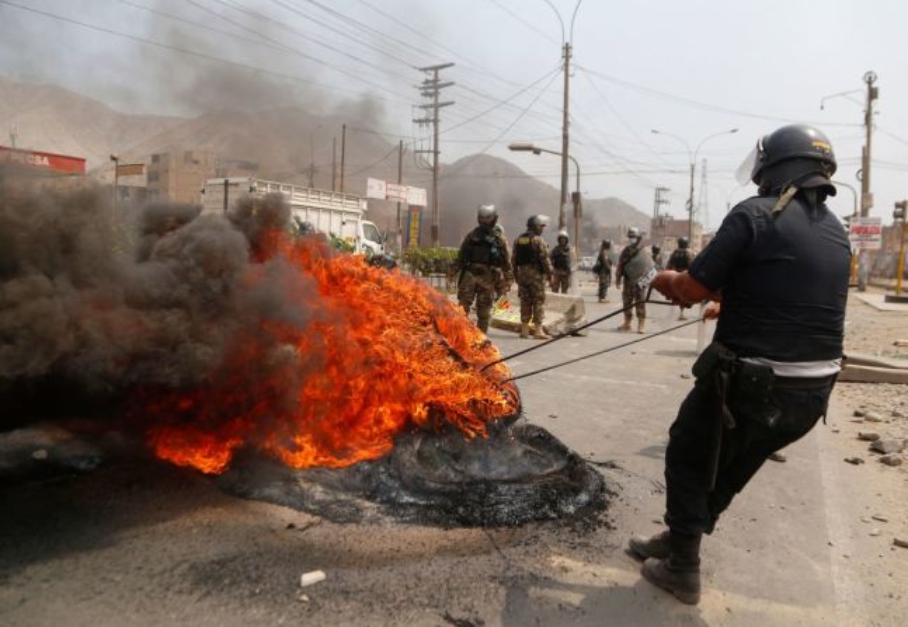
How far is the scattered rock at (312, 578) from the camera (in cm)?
273.6
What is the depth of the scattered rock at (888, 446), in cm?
530.1
